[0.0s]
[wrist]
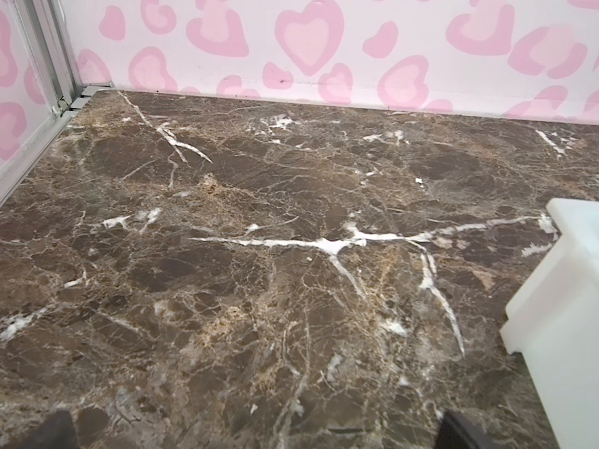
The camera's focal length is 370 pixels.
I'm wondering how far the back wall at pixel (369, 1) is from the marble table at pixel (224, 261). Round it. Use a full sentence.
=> The real-world distance between the marble table at pixel (224, 261) and the back wall at pixel (369, 1) is approximately 30 cm.
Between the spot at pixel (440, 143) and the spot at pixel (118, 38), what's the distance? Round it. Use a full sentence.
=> Measured point to point, the spot at pixel (440, 143) and the spot at pixel (118, 38) are 37 cm apart.
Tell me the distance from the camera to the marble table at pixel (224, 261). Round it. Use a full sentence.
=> From the viewpoint of this photo, the marble table at pixel (224, 261) is 26 cm away.
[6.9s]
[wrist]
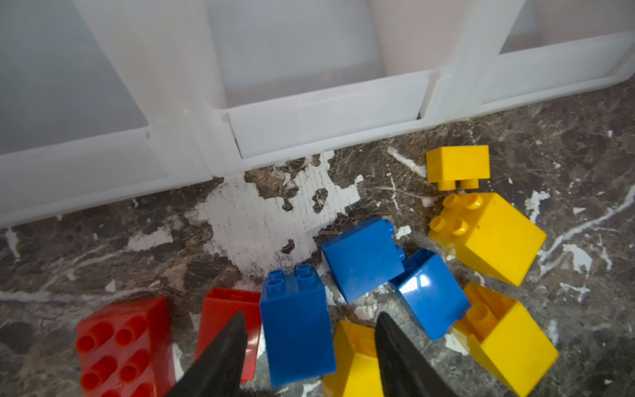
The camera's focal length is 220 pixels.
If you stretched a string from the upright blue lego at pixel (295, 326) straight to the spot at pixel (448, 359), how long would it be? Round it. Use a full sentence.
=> In the real scene, the upright blue lego at pixel (295, 326) and the spot at pixel (448, 359) are separated by 12 cm, point to point.
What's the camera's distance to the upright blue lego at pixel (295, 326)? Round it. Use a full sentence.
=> The depth of the upright blue lego at pixel (295, 326) is 10 cm.
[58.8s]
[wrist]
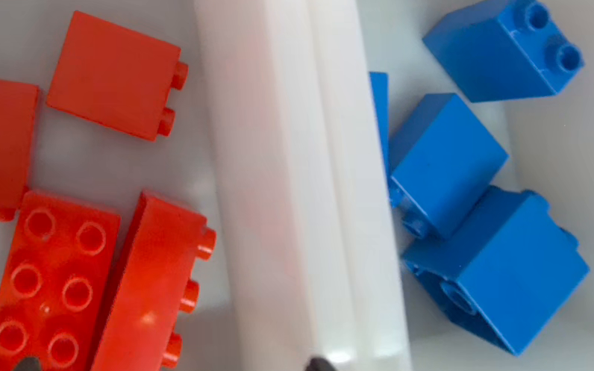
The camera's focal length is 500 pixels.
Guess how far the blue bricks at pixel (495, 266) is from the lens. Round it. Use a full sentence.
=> Relative to the camera, the blue bricks at pixel (495, 266) sit at a depth of 19 cm.
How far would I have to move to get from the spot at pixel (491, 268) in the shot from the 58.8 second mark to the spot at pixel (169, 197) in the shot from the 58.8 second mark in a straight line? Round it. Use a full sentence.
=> The Euclidean distance from the spot at pixel (491, 268) in the shot from the 58.8 second mark to the spot at pixel (169, 197) in the shot from the 58.8 second mark measures 11 cm.
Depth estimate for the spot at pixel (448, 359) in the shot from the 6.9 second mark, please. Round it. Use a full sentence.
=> The spot at pixel (448, 359) in the shot from the 6.9 second mark sits 15 cm from the camera.
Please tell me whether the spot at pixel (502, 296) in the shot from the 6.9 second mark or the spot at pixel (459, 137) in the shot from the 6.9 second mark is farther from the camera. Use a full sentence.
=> Checking the spot at pixel (502, 296) in the shot from the 6.9 second mark against the spot at pixel (459, 137) in the shot from the 6.9 second mark, the farther from the camera turns out to be the spot at pixel (459, 137) in the shot from the 6.9 second mark.
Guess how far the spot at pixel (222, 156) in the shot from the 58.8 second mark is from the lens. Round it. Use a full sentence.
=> Measured from the camera, the spot at pixel (222, 156) in the shot from the 58.8 second mark is 18 cm away.
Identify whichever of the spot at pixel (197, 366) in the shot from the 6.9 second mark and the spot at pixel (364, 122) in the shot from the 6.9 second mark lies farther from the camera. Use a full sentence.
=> Between the spot at pixel (197, 366) in the shot from the 6.9 second mark and the spot at pixel (364, 122) in the shot from the 6.9 second mark, the more distant from the lens is the spot at pixel (364, 122) in the shot from the 6.9 second mark.
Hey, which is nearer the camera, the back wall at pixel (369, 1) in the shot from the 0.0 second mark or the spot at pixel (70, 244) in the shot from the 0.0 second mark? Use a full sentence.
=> Out of the back wall at pixel (369, 1) in the shot from the 0.0 second mark and the spot at pixel (70, 244) in the shot from the 0.0 second mark, closest to the camera is the spot at pixel (70, 244) in the shot from the 0.0 second mark.
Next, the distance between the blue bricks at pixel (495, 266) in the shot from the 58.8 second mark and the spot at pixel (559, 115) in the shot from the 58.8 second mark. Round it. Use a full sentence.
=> Taking depth into account, the blue bricks at pixel (495, 266) in the shot from the 58.8 second mark and the spot at pixel (559, 115) in the shot from the 58.8 second mark are 6 cm apart.
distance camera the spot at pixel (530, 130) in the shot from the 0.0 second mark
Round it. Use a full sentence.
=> The spot at pixel (530, 130) in the shot from the 0.0 second mark appears at a camera distance of 42 cm.
